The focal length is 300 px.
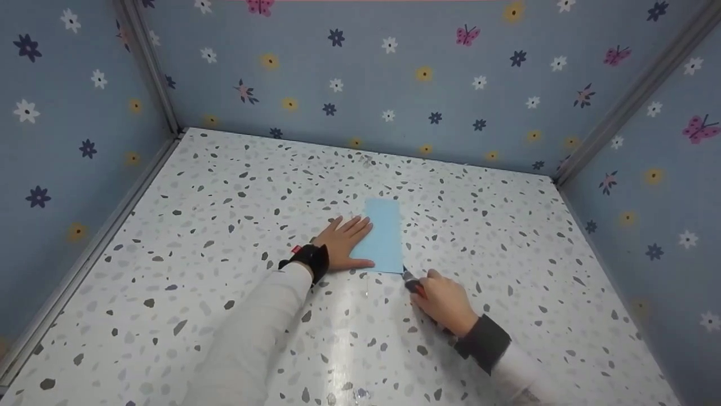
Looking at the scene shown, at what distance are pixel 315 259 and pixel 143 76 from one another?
62.5 cm

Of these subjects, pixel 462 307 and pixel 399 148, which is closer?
pixel 462 307

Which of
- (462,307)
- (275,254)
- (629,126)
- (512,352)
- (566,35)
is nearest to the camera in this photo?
(512,352)

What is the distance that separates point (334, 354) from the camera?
509mm

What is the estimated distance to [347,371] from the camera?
49.7 centimetres

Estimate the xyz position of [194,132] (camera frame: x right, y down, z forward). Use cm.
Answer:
(-48.0, -20.4, 81.7)

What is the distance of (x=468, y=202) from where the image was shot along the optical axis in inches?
32.17

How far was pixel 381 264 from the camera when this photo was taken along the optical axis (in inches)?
24.97

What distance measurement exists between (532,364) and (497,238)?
358 mm

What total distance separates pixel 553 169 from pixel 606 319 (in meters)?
0.495

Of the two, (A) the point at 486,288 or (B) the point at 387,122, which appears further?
(B) the point at 387,122

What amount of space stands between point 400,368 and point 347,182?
45.2 cm

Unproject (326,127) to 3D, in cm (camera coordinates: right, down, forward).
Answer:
(-12.2, -22.8, 85.6)

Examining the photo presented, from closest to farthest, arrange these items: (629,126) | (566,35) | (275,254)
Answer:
(275,254) < (566,35) < (629,126)

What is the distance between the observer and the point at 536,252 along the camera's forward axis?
73.7 cm

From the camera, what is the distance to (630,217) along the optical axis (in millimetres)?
761

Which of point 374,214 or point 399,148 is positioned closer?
point 374,214

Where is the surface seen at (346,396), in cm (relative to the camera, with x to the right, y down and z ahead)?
(-3.6, 30.1, 47.2)

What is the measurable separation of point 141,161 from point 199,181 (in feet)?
0.562

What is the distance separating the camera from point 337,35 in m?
0.681

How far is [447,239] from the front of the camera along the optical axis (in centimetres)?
71.7

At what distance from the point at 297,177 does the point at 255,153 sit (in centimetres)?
14.7

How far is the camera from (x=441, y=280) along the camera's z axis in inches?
21.19
